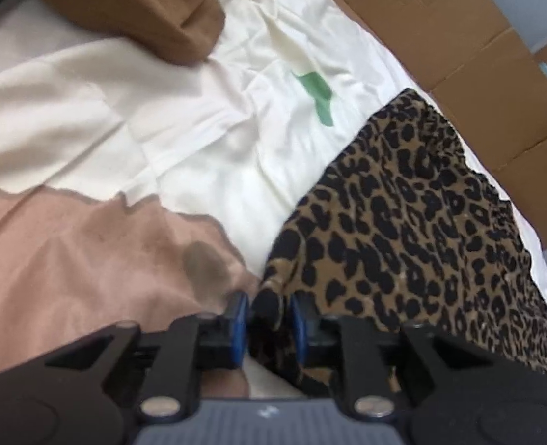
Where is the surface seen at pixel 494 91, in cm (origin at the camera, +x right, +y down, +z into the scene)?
(39.7, -22.7, 51.9)

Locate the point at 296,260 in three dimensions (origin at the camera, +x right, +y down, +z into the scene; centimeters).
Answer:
(1.1, 1.9, 17.4)

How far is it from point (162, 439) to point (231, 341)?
47 mm

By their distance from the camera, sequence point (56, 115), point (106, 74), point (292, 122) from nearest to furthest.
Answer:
point (56, 115) < point (106, 74) < point (292, 122)

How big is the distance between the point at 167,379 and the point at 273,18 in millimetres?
282

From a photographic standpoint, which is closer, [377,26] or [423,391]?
[423,391]

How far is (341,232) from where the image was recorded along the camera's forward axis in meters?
0.209

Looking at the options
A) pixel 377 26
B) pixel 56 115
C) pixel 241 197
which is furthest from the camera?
pixel 377 26

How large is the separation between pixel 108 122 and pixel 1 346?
10.3cm

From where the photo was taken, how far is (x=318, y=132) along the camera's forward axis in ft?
0.835

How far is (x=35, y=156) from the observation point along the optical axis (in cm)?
11.4

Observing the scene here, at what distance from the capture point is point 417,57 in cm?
55.6

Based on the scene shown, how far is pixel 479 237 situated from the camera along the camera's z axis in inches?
12.67

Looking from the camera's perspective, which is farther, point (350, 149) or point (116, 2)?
point (350, 149)

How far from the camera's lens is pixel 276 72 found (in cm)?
24.6

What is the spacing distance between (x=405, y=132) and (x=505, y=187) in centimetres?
46.2

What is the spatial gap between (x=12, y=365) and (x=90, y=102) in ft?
0.369

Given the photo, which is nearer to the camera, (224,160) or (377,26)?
(224,160)

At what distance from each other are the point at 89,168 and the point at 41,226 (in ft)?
0.109

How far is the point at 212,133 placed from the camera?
0.188 metres

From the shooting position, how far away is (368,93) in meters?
0.335

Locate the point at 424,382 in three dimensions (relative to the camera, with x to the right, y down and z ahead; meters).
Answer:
(0.033, 0.035, 0.068)

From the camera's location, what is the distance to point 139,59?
0.526ft
